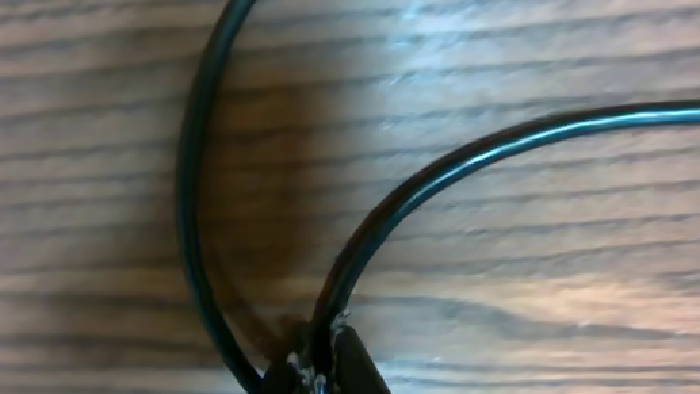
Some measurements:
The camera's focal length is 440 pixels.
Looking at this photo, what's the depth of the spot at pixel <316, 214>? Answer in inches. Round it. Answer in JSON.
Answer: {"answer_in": 4}
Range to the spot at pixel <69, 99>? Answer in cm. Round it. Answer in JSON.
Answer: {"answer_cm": 8}
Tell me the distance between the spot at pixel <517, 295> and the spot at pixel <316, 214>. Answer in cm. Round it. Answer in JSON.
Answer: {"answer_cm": 5}
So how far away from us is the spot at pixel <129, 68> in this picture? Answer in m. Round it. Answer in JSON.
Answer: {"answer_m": 0.08}
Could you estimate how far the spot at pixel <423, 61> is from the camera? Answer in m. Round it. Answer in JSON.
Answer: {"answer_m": 0.09}
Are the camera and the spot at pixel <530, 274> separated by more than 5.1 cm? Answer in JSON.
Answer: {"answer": true}
